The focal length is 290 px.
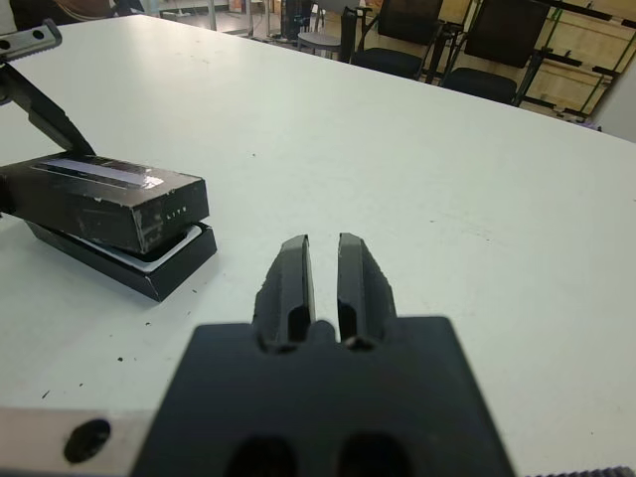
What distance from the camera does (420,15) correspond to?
2.255m

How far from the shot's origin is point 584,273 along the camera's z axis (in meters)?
0.225

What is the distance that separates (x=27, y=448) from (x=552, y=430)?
23.2 centimetres

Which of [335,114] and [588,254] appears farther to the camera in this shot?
[335,114]

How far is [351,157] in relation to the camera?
0.316 m

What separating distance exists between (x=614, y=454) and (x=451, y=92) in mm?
551

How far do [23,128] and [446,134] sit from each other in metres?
0.476

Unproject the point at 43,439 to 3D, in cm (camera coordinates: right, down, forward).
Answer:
(-11.6, 7.5, 11.4)

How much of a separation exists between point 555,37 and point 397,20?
1.144m

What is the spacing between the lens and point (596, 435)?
0.141 metres

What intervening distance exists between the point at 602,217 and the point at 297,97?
0.393m

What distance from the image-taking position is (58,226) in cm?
15.9

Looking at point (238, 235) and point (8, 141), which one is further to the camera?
point (8, 141)

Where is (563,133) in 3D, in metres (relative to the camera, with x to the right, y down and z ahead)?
(0.356, -0.183, 0.440)

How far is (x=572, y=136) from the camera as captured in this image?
43.7cm

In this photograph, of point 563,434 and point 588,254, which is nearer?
point 563,434

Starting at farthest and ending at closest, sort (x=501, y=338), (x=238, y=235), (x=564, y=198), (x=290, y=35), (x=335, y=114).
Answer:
1. (x=290, y=35)
2. (x=335, y=114)
3. (x=564, y=198)
4. (x=238, y=235)
5. (x=501, y=338)

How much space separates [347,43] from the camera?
218.1 centimetres

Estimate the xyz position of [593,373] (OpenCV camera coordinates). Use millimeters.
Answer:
(152, 68, 165)

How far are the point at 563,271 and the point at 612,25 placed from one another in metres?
2.837

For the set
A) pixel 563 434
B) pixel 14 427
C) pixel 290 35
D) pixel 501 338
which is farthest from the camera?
pixel 290 35

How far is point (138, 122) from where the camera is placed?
32.0 centimetres

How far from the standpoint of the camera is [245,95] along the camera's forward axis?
0.407 metres
